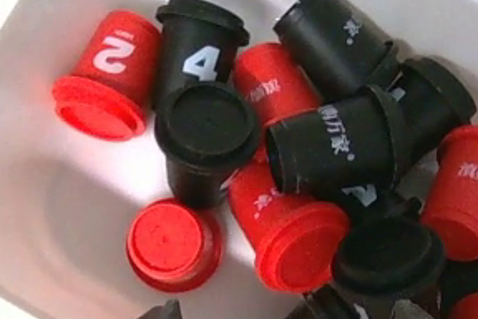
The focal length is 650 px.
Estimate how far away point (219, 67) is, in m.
0.241
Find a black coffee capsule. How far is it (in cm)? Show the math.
Pixel: (346, 53)
Endpoints: (309, 76), (367, 18)
Apparent size = √((367 − 309)² + (76 − 18)²) = 82 px
Physical size ≈ 3.0 cm
Distance = focal length × physical size ÷ apparent size = 650 × 3.0 ÷ 82 = 23.8 cm
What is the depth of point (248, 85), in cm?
24.2
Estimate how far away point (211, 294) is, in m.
0.256
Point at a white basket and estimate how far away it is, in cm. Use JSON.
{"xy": [29, 203], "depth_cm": 25.1}
